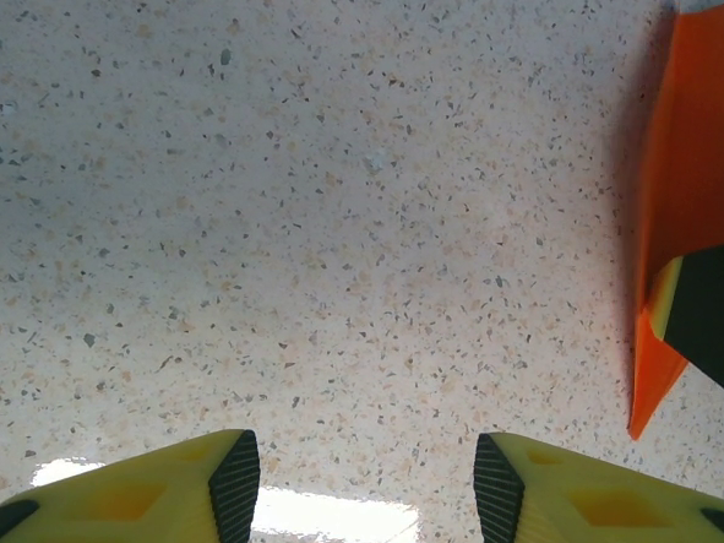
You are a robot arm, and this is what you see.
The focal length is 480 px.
Of point 713,79 and point 262,418, the one sitting further away is point 713,79.
The straight-line distance between the paper plane located at 691,169 and point 714,28 is 6.9 centimetres.
Relative to the camera, the paper plane located at 691,169 sits at a depth of 22.7 centimetres.
Out of point 546,376 and point 717,484, closest to the camera is point 546,376.
Between point 85,34 and point 262,418, the distance is 14.1 centimetres.
The range from the camera to point 685,14 is 22.9 centimetres.
